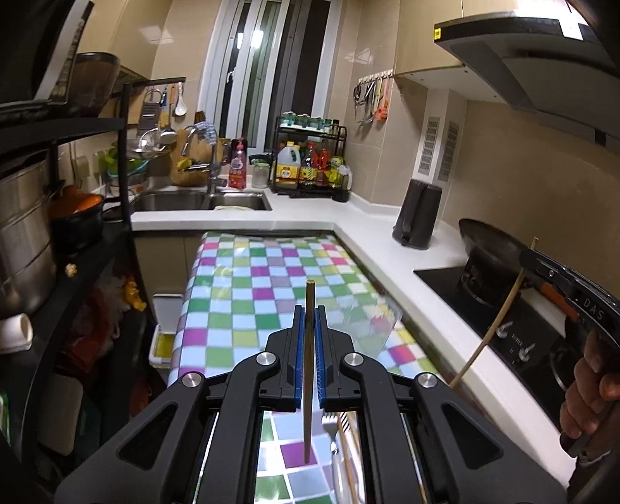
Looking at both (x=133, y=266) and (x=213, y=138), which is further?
(x=213, y=138)

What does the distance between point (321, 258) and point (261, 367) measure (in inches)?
26.88

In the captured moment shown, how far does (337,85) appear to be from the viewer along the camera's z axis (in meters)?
1.199

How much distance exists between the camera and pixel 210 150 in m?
1.034

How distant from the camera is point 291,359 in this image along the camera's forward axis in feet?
0.270

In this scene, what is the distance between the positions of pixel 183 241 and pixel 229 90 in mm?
989

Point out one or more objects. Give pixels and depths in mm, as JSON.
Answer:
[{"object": "desk", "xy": [248, 294], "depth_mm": 552}]

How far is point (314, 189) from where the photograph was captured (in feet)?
4.243

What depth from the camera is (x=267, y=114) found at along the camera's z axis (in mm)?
1261

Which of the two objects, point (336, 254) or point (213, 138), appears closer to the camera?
point (336, 254)

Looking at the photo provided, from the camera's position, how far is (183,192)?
3.634 feet

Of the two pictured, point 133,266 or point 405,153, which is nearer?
point 133,266

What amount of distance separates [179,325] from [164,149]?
1040 mm

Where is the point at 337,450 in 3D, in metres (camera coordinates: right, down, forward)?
(0.038, 0.286, 0.254)

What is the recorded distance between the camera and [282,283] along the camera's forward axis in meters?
0.611

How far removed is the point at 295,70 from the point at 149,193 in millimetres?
1125

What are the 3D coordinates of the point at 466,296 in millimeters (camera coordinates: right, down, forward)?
(445, 127, 567)

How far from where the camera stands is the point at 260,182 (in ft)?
4.305
